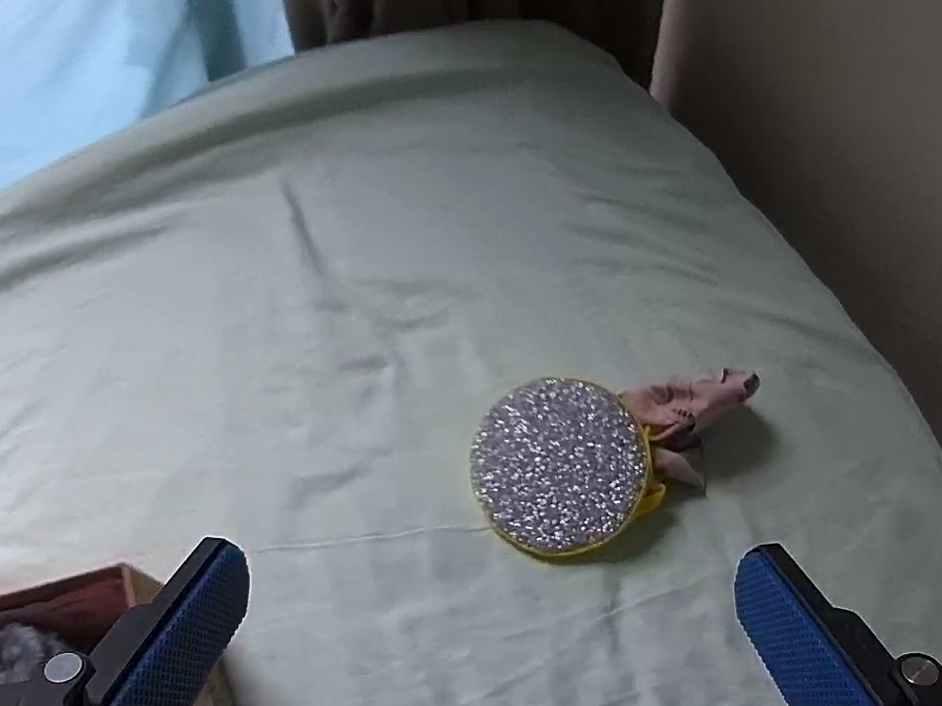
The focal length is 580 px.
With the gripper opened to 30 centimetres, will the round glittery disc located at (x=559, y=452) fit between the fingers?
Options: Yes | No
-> Yes
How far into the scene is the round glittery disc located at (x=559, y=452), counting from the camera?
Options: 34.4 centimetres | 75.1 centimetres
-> 34.4 centimetres
